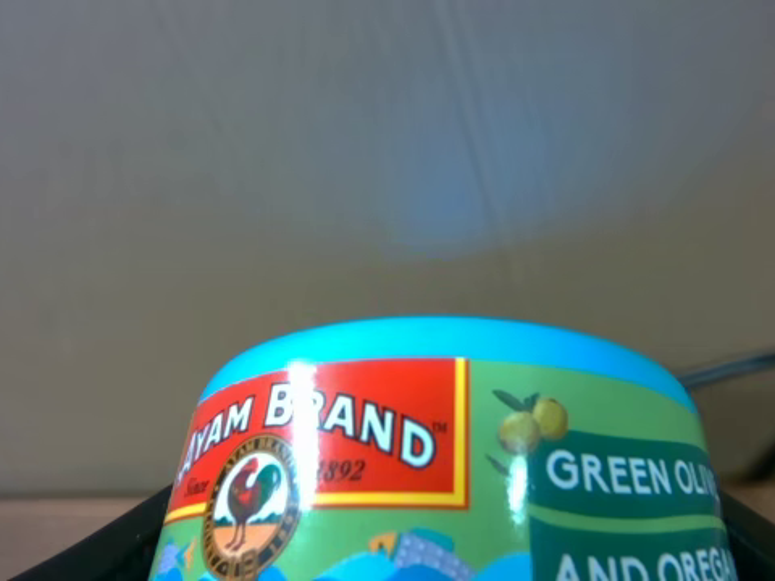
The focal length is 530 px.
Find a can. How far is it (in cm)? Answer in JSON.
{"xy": [457, 449], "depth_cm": 4.7}
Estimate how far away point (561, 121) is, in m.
0.15
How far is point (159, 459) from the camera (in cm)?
30.8
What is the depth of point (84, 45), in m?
0.17
